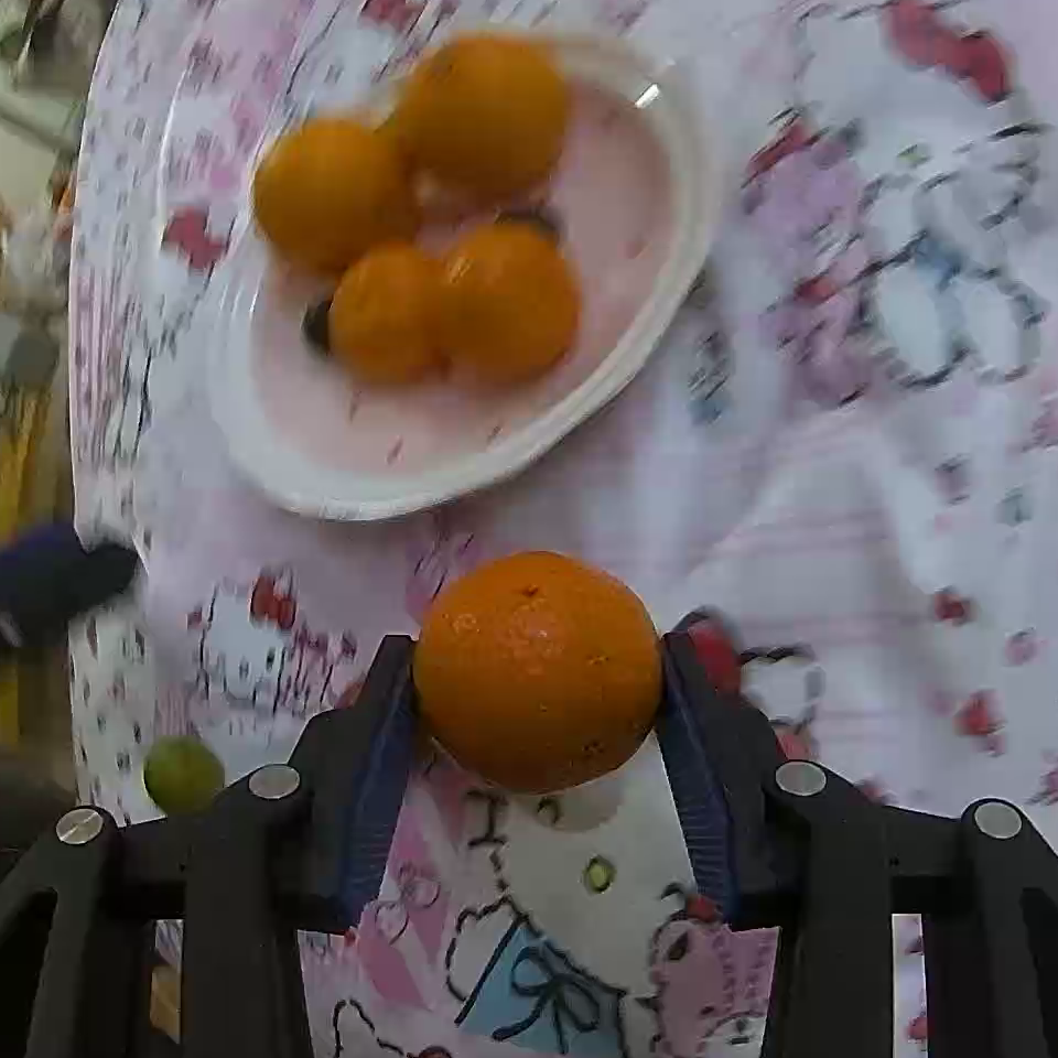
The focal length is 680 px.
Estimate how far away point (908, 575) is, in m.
0.14
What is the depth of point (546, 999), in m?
0.14
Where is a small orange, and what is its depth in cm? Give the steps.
Position in the image: (511, 302)
Edges: (509, 218), (509, 384)
Size in pixels = 384 - 218 = 166 px
Physical size ≈ 4.8 cm
Depth = focal length * physical size / size in pixels = 680 * 4.8 / 166 = 19.7 cm
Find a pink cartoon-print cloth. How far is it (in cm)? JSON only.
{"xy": [1026, 451], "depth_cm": 12.9}
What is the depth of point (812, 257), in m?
0.17
